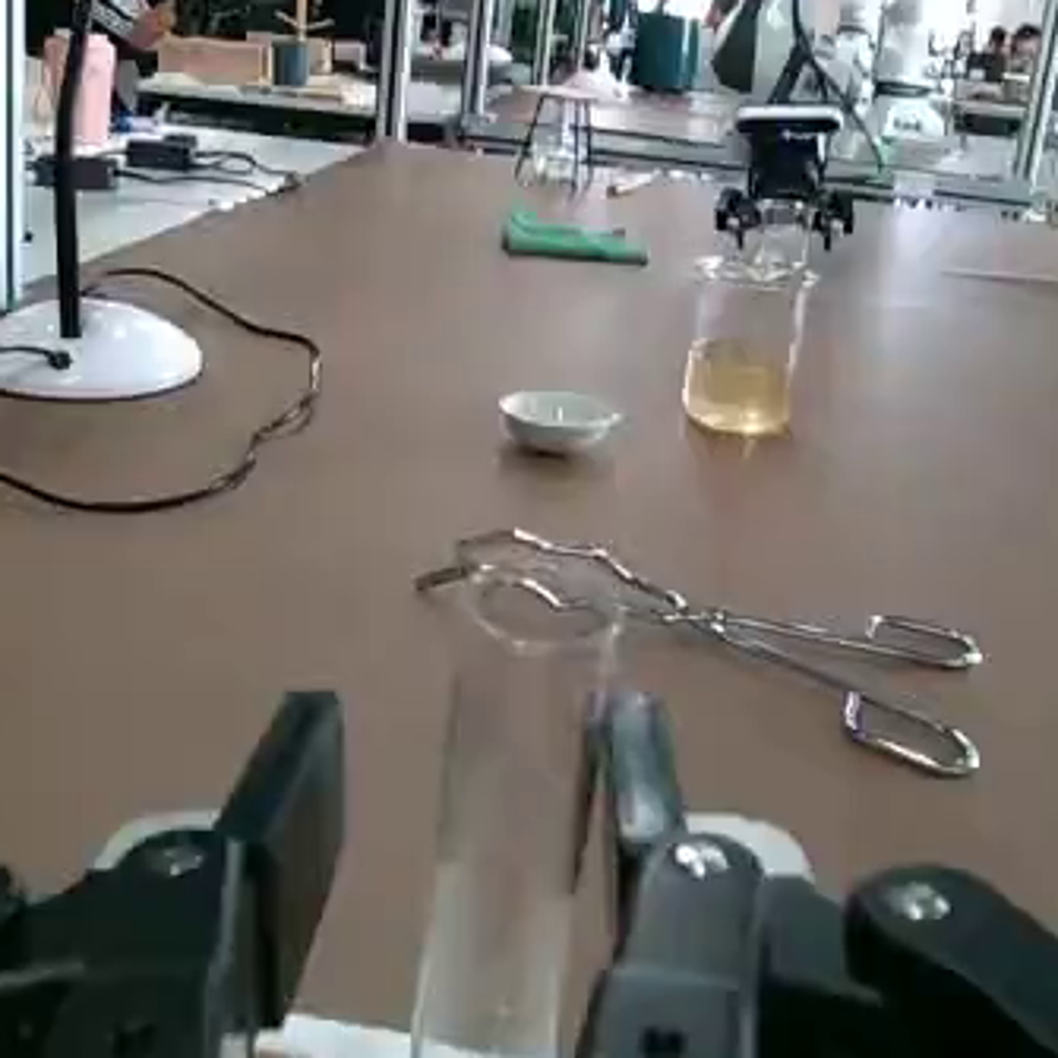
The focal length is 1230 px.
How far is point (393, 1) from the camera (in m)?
2.02
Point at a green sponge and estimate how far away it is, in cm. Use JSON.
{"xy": [547, 241], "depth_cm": 125.6}
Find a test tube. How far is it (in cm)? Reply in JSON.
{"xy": [532, 655], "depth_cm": 13.4}
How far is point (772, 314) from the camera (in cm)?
74.8
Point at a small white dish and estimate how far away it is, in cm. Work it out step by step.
Location: (560, 424)
Endpoints: (506, 424), (617, 424)
Size in the image = 617 - 506 = 111 px
Physical size: about 6.1 cm
Depth = focal length * physical size / size in the image = 1230 * 6.1 / 111 = 67.6 cm
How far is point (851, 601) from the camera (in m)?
0.55
